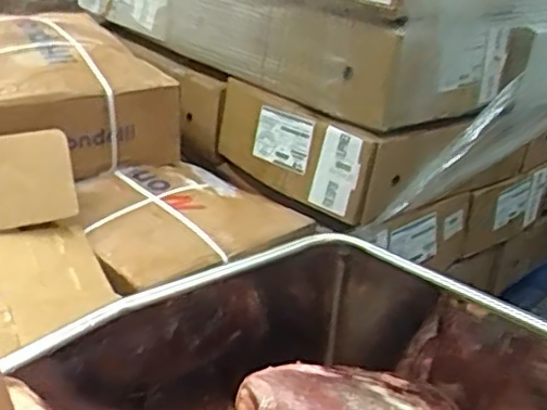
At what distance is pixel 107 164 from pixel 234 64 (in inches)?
13.49

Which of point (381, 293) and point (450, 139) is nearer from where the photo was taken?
point (381, 293)

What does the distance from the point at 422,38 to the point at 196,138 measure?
58.7cm

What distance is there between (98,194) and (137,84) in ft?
0.725

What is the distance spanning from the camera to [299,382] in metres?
0.713

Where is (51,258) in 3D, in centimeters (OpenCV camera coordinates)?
(-34.6, 8.4, 107.3)

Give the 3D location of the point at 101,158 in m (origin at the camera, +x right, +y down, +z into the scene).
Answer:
(-0.327, -0.088, 1.310)

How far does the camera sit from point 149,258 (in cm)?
110.9

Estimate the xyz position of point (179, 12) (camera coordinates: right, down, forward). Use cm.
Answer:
(-20.9, -42.9, 153.5)

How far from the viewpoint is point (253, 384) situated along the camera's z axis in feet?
2.262

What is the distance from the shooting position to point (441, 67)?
124.3 centimetres

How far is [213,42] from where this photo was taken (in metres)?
1.474

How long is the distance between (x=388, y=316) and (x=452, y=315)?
228mm

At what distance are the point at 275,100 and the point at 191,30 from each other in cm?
28.9

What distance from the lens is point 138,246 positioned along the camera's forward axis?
113.6 centimetres

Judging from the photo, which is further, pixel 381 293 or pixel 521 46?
pixel 521 46

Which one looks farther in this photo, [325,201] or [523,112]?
[523,112]

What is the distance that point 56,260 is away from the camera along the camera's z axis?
107.3 centimetres

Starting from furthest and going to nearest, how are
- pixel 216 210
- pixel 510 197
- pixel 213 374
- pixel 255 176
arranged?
1. pixel 510 197
2. pixel 255 176
3. pixel 216 210
4. pixel 213 374

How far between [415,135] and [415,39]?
19.1cm

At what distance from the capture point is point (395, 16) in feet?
3.656

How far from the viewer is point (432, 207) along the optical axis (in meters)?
1.451

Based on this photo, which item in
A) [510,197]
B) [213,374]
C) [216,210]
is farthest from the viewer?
[510,197]
